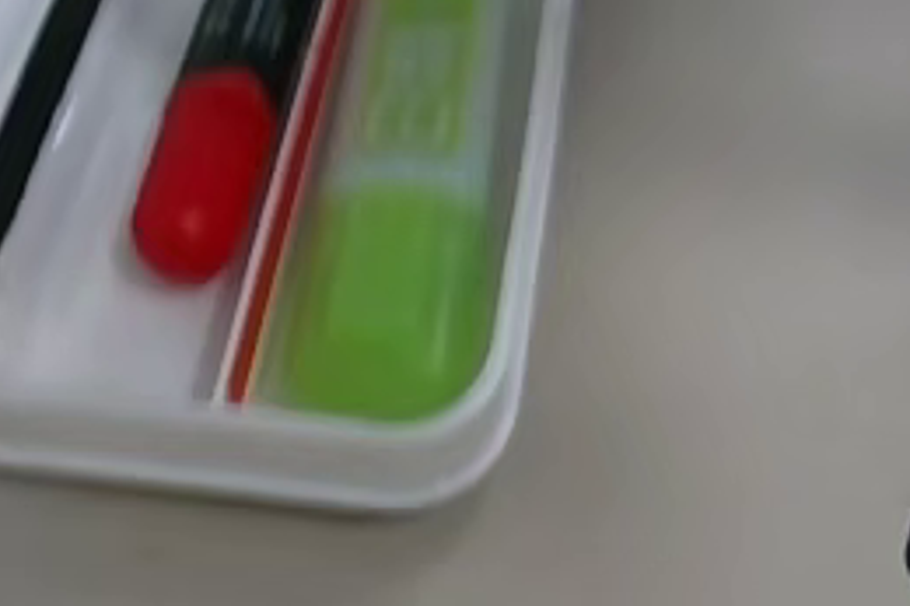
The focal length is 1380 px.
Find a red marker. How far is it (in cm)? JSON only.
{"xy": [215, 134], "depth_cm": 22.6}
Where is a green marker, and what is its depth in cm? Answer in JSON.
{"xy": [386, 331], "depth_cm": 20.3}
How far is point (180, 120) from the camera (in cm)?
22.8
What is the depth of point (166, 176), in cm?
22.4
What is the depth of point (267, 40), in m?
0.237
